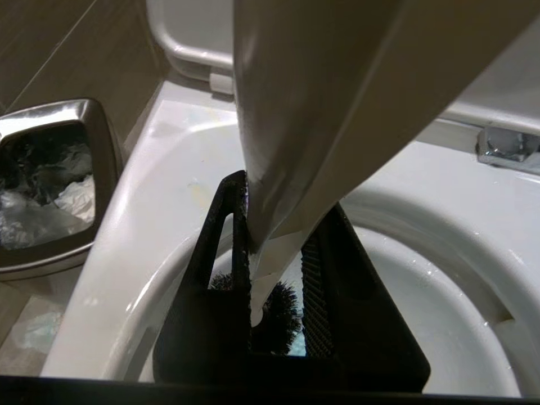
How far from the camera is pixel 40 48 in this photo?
0.507m

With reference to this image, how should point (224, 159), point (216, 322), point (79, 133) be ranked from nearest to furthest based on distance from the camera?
1. point (216, 322)
2. point (224, 159)
3. point (79, 133)

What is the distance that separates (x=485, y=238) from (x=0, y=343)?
0.739 m

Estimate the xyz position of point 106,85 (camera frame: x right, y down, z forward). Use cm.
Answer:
(-31.8, -22.9, 67.7)

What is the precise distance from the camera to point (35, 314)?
625 millimetres

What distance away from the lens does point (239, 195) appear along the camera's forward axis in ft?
0.373

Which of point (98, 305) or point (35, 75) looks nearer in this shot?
point (98, 305)

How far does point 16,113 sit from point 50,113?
0.147 feet

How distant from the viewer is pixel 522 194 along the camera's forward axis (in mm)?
278

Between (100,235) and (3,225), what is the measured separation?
239 mm

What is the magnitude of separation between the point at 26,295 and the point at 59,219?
0.280m

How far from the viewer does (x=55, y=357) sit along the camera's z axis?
0.709 ft

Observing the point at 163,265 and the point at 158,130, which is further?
the point at 158,130

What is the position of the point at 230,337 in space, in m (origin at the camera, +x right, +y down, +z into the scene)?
(-0.008, 0.027, 0.071)

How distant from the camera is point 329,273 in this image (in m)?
0.087

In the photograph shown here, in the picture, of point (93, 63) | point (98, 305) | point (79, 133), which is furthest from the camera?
point (93, 63)

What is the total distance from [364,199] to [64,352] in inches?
9.29

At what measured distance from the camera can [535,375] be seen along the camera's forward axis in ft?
0.869

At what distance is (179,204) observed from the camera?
0.868ft

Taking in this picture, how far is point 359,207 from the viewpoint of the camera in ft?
0.980

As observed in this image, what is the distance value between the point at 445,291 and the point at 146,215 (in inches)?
10.09

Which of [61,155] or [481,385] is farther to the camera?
[61,155]

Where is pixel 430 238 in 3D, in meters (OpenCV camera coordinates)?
(0.126, 0.029, 0.299)
